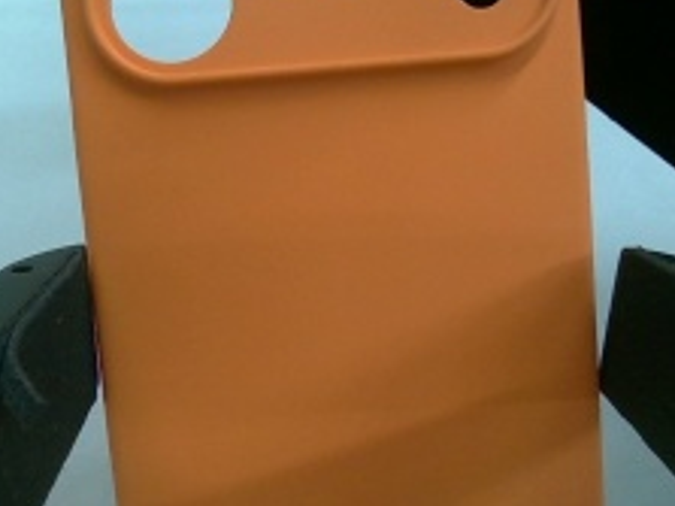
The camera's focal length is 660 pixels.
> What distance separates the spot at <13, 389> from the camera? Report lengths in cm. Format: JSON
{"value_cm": 6.6}
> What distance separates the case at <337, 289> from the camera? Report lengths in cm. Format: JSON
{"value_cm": 8.4}
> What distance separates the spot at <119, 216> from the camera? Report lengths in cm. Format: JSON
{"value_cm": 8.3}
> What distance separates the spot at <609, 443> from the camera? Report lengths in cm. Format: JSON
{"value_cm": 22.8}
